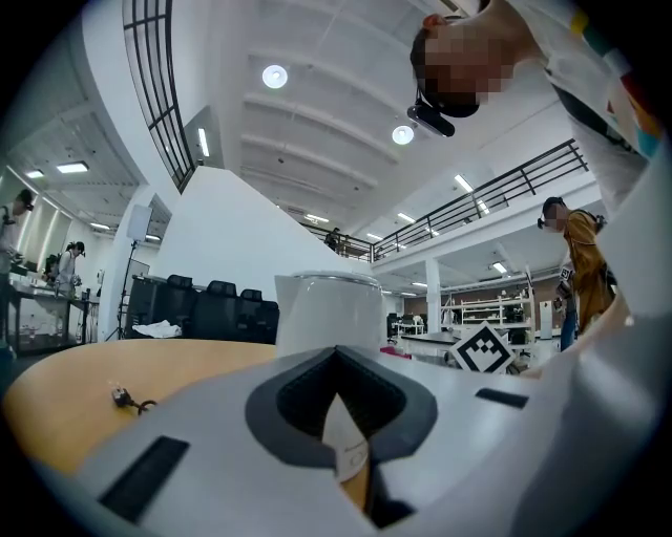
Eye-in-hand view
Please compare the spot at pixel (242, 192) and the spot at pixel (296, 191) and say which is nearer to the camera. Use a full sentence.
The nearer to the camera, of the spot at pixel (242, 192) and the spot at pixel (296, 191), is the spot at pixel (242, 192).
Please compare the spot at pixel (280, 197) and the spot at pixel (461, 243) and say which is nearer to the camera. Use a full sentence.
The nearer to the camera, of the spot at pixel (280, 197) and the spot at pixel (461, 243), is the spot at pixel (461, 243).
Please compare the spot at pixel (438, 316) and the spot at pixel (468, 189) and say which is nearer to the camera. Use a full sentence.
The nearer to the camera, of the spot at pixel (438, 316) and the spot at pixel (468, 189), is the spot at pixel (438, 316).
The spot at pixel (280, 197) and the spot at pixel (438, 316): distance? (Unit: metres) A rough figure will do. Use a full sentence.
Measured in 3D, the distance from the spot at pixel (280, 197) to the spot at pixel (438, 316) is 8.0m.
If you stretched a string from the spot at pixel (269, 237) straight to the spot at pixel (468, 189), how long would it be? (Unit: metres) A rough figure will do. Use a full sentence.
The vector from the spot at pixel (269, 237) to the spot at pixel (468, 189) has a length of 6.7m.
